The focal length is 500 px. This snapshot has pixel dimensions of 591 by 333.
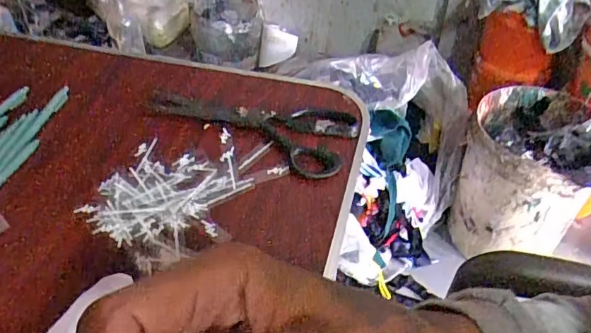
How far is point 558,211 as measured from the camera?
40.13 inches

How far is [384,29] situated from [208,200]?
0.89 metres

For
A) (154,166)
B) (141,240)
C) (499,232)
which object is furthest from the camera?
(499,232)

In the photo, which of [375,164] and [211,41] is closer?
[375,164]

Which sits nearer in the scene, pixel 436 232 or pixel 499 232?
pixel 499 232

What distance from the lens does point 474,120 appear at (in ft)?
3.56

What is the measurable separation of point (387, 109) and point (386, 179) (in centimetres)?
17.2

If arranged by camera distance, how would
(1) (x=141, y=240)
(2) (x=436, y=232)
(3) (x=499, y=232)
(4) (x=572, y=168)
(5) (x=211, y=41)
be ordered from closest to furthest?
(1) (x=141, y=240), (4) (x=572, y=168), (3) (x=499, y=232), (2) (x=436, y=232), (5) (x=211, y=41)

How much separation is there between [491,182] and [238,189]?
69.9 cm

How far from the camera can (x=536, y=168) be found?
0.97 meters

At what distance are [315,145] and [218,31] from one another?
3.403 feet

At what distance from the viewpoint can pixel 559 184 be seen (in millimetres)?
954

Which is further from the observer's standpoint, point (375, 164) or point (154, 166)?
point (375, 164)

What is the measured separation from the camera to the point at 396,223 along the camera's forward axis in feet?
3.87

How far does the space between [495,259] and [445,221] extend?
715mm

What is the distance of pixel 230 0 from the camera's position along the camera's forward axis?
183.2 centimetres

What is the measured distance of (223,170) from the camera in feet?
1.74

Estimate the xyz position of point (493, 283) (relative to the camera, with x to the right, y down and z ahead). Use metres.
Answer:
(0.201, 0.119, 0.506)

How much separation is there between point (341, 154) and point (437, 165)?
2.296 ft

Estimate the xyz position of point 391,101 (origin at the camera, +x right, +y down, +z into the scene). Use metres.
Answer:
(0.205, -0.138, 1.059)

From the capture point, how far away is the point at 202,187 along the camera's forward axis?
1.677 ft

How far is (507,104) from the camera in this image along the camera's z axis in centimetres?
110.0

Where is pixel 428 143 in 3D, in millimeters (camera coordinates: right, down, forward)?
(312, -53, 1162)
